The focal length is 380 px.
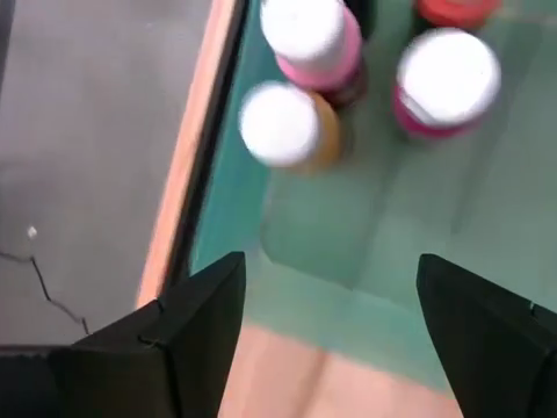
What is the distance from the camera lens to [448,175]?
0.205 m

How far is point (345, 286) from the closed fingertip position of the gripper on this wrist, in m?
0.125

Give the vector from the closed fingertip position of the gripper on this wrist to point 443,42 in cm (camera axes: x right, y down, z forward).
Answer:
(3.3, -7.0, 0.1)

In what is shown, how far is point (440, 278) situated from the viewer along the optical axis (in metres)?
0.089

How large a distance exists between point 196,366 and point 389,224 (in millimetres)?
168

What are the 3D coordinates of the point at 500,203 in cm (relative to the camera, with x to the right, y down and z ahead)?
(12.2, -0.3, 19.9)

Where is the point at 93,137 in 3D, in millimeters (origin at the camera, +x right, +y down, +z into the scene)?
(-616, -238, 1287)

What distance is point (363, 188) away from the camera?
219 millimetres

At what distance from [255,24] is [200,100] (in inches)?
2.46

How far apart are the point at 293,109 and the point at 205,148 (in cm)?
11.8

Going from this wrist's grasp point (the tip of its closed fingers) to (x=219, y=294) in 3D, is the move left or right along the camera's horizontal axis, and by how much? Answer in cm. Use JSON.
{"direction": "left", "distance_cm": 2.9}

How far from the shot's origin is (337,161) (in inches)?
8.74

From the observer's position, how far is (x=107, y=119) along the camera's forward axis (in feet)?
4.148

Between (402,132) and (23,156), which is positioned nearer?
(402,132)

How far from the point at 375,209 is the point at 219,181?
3.63 inches

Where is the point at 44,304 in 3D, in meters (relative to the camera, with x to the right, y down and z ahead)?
(-0.856, 0.352, 1.414)

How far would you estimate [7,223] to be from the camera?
1.428m

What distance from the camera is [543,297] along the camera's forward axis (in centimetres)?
19.6

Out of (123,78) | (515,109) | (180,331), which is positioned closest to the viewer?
(180,331)

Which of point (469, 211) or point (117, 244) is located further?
point (117, 244)

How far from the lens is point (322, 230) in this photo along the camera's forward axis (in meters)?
0.229

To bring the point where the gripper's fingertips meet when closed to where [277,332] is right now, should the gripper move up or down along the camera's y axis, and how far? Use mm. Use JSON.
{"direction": "down", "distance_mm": 60}

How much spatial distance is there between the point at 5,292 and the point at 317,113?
1.729 m

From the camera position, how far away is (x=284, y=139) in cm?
12.8

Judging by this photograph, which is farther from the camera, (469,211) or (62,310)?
(62,310)

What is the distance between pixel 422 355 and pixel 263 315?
0.101m

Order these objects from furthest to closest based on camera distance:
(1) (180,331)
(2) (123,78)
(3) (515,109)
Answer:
(2) (123,78)
(3) (515,109)
(1) (180,331)
